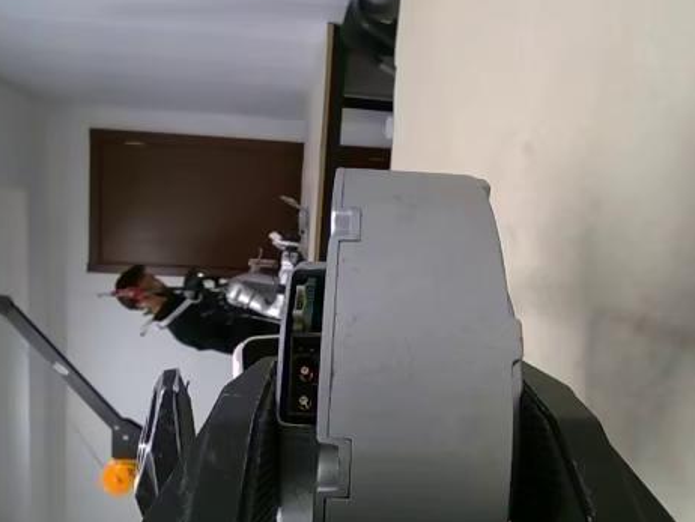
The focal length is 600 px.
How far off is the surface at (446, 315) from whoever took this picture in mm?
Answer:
81 millimeters
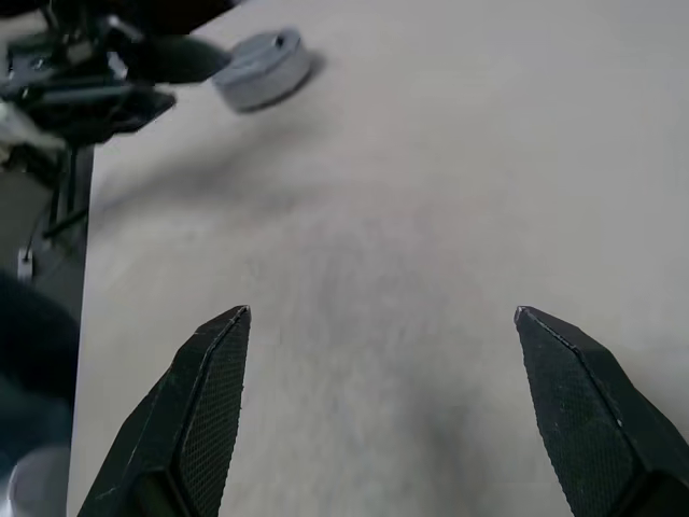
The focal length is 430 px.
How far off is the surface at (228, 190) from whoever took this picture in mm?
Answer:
308 millimeters
